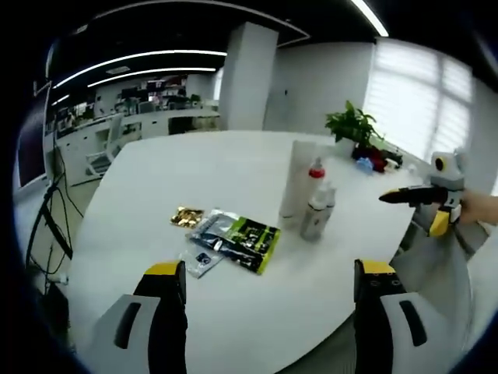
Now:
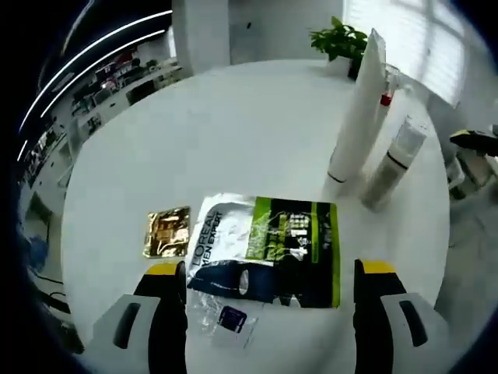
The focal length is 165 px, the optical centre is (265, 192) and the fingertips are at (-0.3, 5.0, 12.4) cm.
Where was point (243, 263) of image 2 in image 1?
[221, 237]
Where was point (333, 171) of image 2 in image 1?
[281, 211]
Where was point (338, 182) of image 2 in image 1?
[283, 217]
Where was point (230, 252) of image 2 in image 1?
[216, 232]
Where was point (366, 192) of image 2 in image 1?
[300, 227]
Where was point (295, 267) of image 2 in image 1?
[244, 248]
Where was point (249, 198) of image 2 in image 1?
[236, 216]
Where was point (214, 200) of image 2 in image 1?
[218, 211]
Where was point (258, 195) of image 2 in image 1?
[242, 216]
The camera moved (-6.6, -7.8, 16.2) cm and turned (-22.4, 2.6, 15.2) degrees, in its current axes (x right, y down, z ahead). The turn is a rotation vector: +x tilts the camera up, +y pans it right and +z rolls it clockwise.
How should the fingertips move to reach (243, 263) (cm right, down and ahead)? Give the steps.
In image 1: (221, 237)
Lens distortion: small
Without the rotation = (221, 237) rotated by (22.4, -2.6, -15.2) degrees = (219, 183)
Disparity in y = 183 - 263 = -80 px
Pixels from centre = 183 - 192 = -9 px
Depth = (focal length × move down - pixels from centre × move ahead) / disparity = (165 × (-7.8) - (-9) × 16.2) / (-80) = (-1287 - (-145.8)) / (-80) = -1141.2 / (-80) = 14.3 cm
Right of the camera ≈ -2.0 cm
Down from the camera ≈ 6.6 cm
From the fingertips = (right, down, depth) - fingertips = (-2.0, 6.6, 14.3) - (-0.3, 5.0, 12.4) = (-1.7, 1.6, 1.9) cm
Between the fingers? no
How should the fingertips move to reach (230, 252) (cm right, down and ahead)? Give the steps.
In image 1: (216, 232)
Lens distortion: small
Without the rotation = (216, 232) rotated by (22.4, -2.6, -15.2) degrees = (213, 180)
Disparity in y = 180 - 252 = -72 px
Pixels from centre = 180 - 192 = -12 px
Depth = (focal length × move down - pixels from centre × move ahead) / disparity = (165 × (-7.8) - (-12) × 16.2) / (-72) = (-1287 - (-194.4)) / (-72) = -1092.6 / (-72) = 15.2 cm
Right of the camera ≈ -3.4 cm
Down from the camera ≈ 6.0 cm
From the fingertips = (right, down, depth) - fingertips = (-3.4, 6.0, 15.2) - (-0.3, 5.0, 12.4) = (-3.1, 1.0, 2.8) cm
Between the fingers? no
